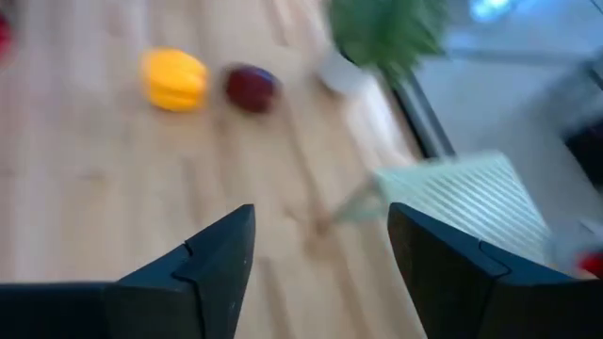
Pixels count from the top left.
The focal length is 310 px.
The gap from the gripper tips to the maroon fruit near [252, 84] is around 36.4 cm.
